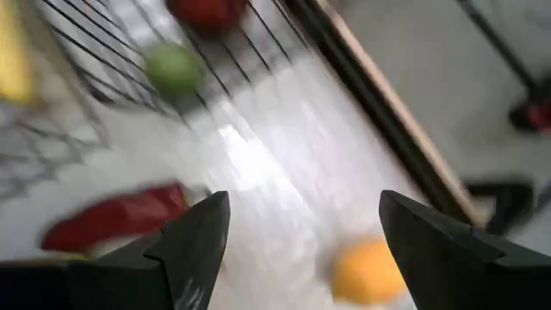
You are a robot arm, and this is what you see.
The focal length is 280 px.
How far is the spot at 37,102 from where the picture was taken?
About 26.1 centimetres.
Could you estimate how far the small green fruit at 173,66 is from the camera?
Around 24.7 centimetres.
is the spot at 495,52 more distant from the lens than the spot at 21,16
Yes.
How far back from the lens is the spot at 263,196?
Around 27.2 centimetres.
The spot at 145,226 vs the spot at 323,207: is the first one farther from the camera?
No.
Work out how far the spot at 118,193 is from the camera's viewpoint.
25.6 centimetres.
